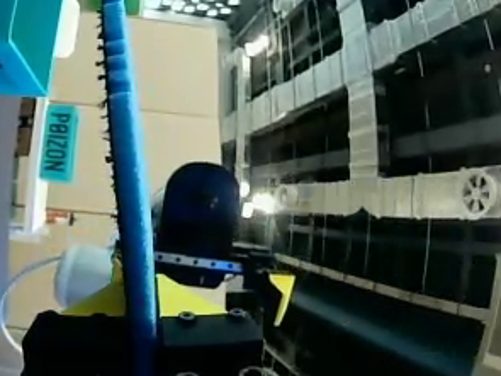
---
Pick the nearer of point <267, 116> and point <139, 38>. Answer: That would be point <139, 38>.
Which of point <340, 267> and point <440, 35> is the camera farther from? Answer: Point <340, 267> is further away.
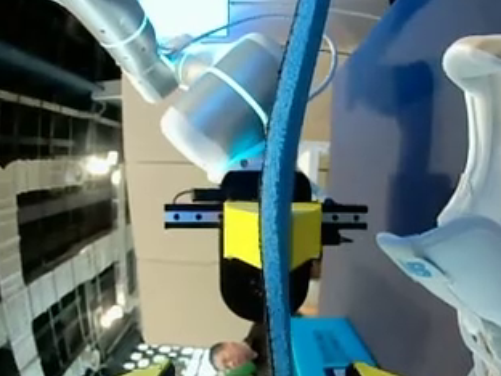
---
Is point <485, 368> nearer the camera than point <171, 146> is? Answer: Yes.
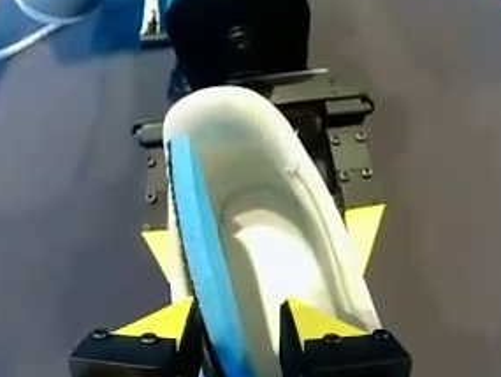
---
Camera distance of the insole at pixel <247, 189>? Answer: Roughly 0.4 feet.
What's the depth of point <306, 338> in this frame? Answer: It's roughly 0.3 feet from the lens.
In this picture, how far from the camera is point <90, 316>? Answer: The depth is 0.7 feet.
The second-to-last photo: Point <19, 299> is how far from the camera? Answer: The depth is 14.5 feet.
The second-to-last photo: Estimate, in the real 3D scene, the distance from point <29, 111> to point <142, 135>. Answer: It comes to 12.7 feet.
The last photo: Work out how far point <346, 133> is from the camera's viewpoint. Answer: Looks like 0.6 feet.
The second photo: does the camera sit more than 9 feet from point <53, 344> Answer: Yes.
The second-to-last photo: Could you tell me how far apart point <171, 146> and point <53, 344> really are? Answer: roughly 17.5 feet
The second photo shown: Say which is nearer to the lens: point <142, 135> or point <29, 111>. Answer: Point <142, 135> is in front.
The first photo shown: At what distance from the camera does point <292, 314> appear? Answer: 20.5 feet.
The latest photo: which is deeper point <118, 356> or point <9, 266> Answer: Point <9, 266> sits farther back.
